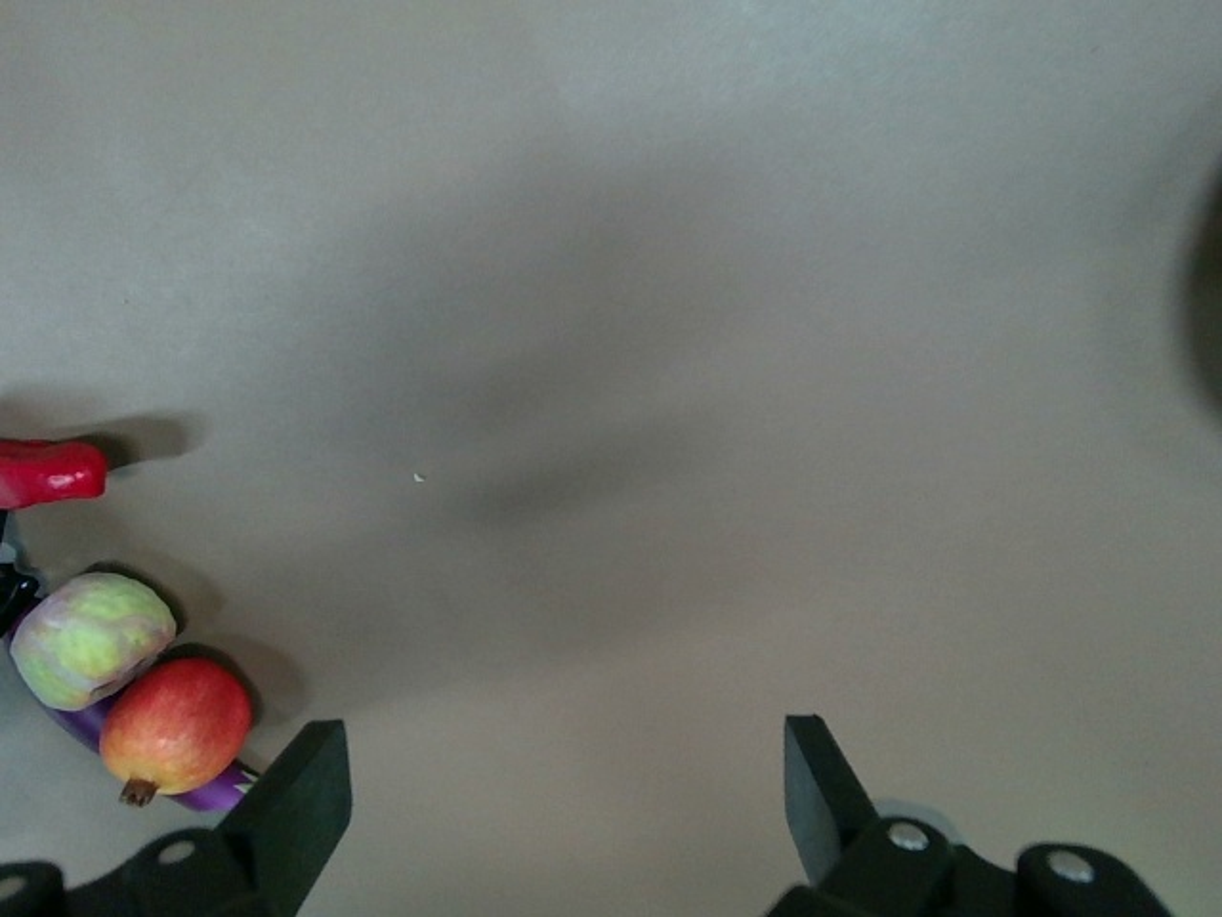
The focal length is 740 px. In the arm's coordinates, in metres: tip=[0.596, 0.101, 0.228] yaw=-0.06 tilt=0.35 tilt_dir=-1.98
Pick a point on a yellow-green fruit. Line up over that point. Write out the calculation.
Yellow-green fruit: at (88, 640)
Spot straight below the gripper: (644, 383)
Gap right in the picture: about -0.316 m
Gap up in the picture: about -0.145 m
Picture right, in the arm's axes = (cos(yaw), sin(yaw)) = (cos(-0.06), sin(-0.06)) = (0.998, -0.060)
Picture up, in the arm's axes = (-sin(yaw), cos(yaw)) = (0.060, 0.998)
Move = gap right * picture right + gap up * picture up = -0.316 * (0.998, -0.060) + (-0.145) * (0.060, 0.998) = (-0.324, -0.126) m
Target = tip + move = (0.596, 0.101) + (-0.324, -0.126) = (0.272, -0.025) m
Distance to move = sqrt((-0.324)^2 + (-0.126)^2) = 0.348 m
Already lined up (within 0.02 m)? 0.348 >= 0.02, so no
